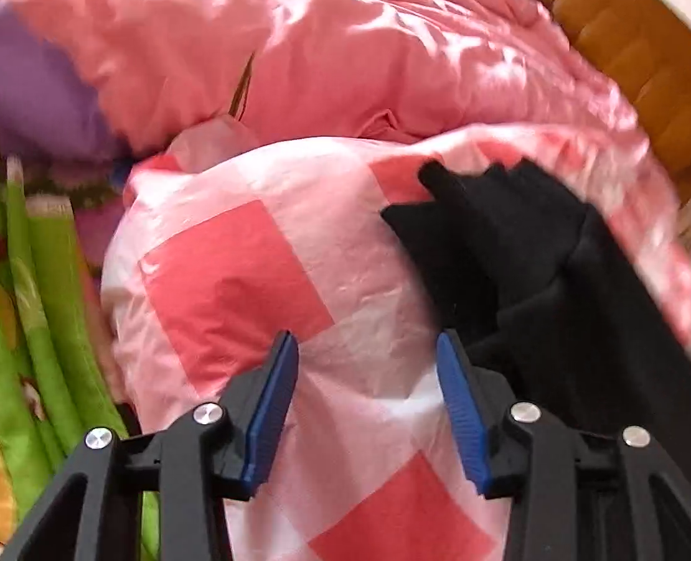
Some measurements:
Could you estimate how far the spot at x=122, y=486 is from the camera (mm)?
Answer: 64
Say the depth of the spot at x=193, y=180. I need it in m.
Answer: 0.151
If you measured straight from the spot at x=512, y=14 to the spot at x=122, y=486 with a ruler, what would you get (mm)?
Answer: 1279
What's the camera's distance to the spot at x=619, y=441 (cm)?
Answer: 6.2
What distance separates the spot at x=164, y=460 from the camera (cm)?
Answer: 6.4
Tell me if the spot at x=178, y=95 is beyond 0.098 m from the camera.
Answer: yes
